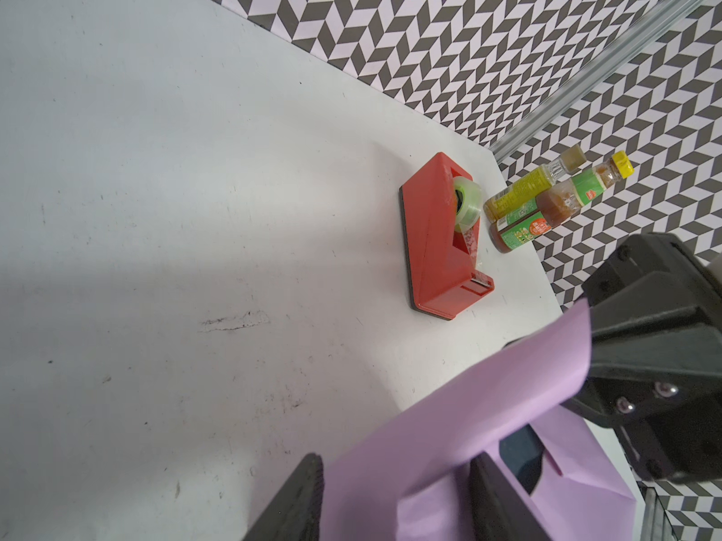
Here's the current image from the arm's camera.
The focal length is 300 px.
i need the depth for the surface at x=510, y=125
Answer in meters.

0.669

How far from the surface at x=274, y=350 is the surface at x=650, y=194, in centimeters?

71.4

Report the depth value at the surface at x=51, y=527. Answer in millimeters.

125

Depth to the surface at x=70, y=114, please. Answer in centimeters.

20.1

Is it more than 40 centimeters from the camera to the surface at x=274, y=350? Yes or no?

No

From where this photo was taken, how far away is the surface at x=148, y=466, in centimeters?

14.8

